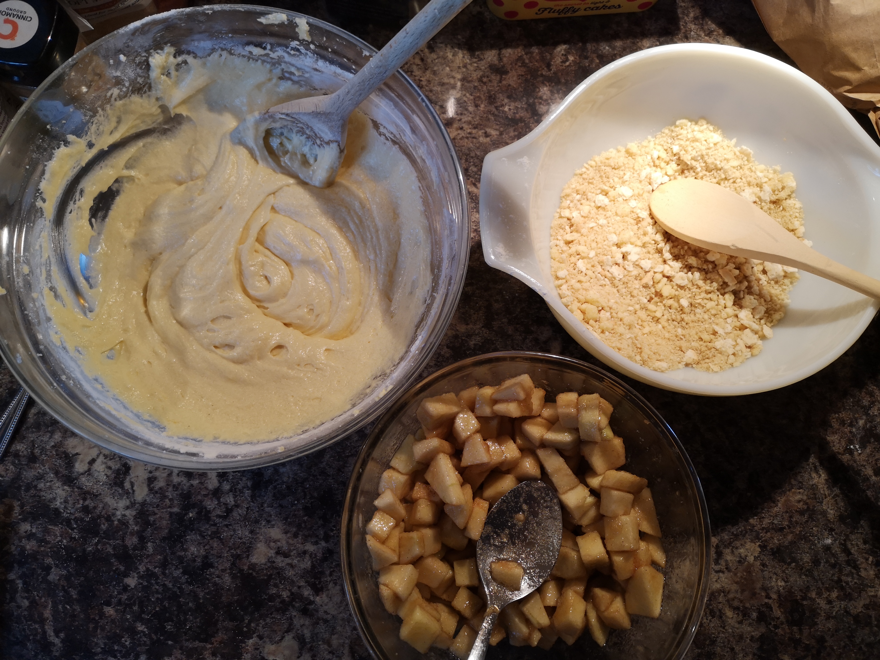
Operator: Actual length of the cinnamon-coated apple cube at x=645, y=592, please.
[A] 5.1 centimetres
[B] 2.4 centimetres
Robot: [B]
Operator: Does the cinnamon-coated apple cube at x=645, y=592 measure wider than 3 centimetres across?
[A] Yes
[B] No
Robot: [B]
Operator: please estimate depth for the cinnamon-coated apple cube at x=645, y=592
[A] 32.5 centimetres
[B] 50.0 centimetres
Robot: [A]
